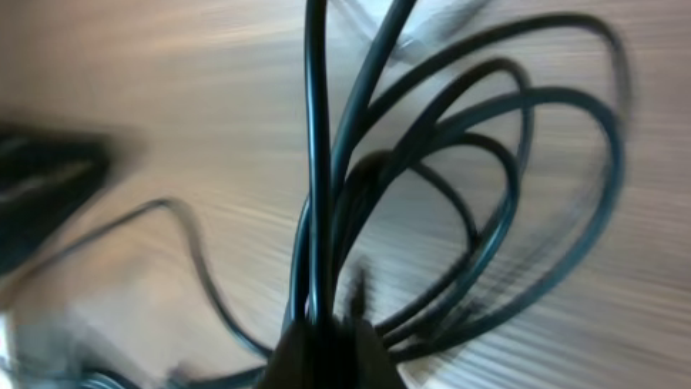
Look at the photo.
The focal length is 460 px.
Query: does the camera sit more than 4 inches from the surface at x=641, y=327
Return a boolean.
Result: true
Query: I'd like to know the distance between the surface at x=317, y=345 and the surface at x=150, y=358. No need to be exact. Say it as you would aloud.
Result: twenty-two inches
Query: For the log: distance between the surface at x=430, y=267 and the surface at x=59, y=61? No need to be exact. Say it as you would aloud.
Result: twenty-one inches
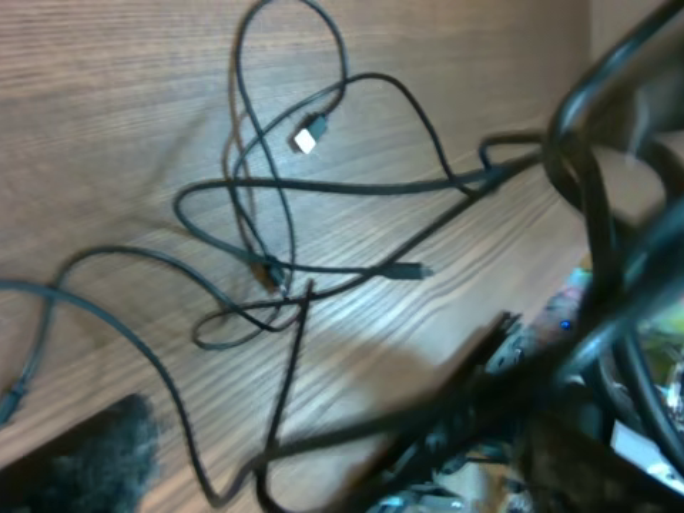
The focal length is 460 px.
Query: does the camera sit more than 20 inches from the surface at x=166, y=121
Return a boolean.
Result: false
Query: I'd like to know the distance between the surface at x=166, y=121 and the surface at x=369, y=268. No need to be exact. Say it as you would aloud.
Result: eight inches
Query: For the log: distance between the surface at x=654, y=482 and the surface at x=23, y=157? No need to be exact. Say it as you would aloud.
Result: ten inches
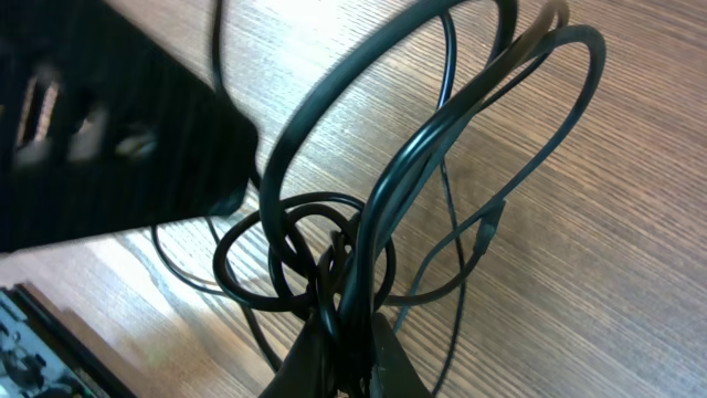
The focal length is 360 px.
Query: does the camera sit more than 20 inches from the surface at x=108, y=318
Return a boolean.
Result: false
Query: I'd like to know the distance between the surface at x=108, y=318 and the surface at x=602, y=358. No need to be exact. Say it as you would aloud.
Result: sixteen inches
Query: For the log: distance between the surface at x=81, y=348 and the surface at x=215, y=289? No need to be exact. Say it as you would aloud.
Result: six inches
